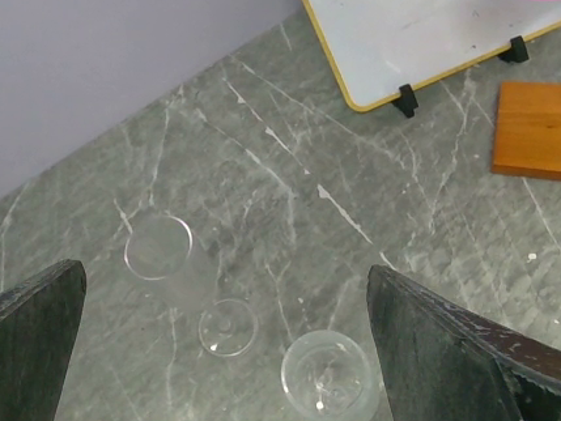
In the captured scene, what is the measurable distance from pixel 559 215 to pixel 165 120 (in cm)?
49.7

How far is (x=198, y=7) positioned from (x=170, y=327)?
417mm

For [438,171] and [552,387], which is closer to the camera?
[552,387]

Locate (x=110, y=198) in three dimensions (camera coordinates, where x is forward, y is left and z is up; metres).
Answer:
(0.667, 0.228, 0.017)

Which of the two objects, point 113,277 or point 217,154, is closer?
point 113,277

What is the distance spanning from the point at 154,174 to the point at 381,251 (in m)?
0.310

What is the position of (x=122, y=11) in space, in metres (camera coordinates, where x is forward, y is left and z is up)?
(0.616, 0.196, 0.247)

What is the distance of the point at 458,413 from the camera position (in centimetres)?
9.2

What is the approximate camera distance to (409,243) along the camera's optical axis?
57.0 cm

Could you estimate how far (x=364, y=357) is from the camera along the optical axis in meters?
0.346

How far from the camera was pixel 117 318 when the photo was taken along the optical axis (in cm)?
58.1

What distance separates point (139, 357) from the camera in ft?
1.817

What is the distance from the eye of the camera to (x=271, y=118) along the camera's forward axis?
68.8 cm

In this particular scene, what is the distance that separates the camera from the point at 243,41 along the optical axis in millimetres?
760

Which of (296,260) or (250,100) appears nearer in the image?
(296,260)

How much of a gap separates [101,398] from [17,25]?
16.89 inches

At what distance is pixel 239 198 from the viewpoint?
63.4 cm

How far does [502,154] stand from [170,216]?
39.0 centimetres

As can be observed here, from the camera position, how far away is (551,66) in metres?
0.654

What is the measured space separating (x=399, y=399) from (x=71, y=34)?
0.609 m

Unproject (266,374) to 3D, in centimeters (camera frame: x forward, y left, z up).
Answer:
(52.5, 1.5, -16.8)

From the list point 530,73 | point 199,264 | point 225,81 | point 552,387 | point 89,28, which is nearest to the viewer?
point 552,387

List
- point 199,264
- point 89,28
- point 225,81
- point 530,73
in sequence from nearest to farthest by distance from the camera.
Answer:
point 199,264 < point 89,28 < point 530,73 < point 225,81
